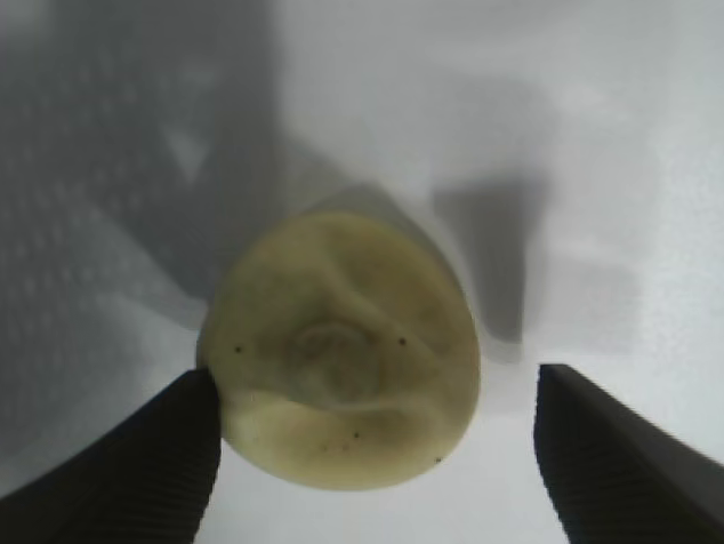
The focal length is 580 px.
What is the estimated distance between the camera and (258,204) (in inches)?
5.34

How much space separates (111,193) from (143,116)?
20 mm

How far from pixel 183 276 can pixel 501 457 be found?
0.092m

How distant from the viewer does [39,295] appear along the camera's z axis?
0.490 feet

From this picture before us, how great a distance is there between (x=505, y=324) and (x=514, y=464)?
0.038 m

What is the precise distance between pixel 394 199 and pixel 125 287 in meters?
0.069

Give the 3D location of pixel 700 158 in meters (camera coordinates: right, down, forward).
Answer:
(0.073, -0.025, 0.127)

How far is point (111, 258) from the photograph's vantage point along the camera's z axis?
0.467ft

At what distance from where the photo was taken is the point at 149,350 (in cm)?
15.1

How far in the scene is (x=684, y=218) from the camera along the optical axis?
0.430 ft

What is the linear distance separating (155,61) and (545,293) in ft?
0.334

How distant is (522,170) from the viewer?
0.432ft

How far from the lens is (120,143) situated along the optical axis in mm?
133

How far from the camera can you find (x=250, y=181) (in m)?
0.135

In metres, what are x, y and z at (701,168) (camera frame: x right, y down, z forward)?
(0.073, -0.022, 0.127)

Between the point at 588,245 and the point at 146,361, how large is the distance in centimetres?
11.3

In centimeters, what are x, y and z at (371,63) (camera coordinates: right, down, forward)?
(0.2, -4.5, 12.7)

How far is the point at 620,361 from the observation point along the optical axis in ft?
0.463
